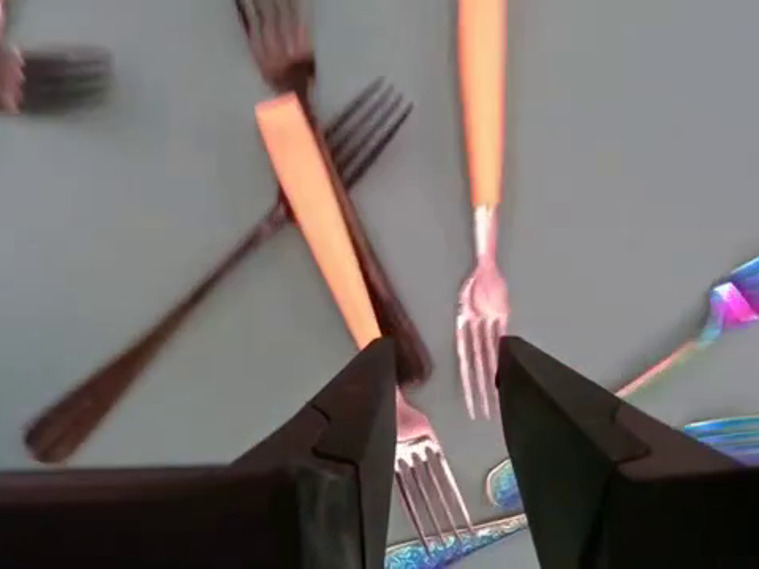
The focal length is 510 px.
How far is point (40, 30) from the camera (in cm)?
21.3
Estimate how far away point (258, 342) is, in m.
0.22
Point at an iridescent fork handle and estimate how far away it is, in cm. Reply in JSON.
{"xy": [505, 523], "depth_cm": 23.0}
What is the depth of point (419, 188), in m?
0.23
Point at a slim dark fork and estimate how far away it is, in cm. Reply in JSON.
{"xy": [359, 133], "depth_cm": 22.9}
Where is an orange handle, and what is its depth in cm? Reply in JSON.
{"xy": [301, 168], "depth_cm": 21.1}
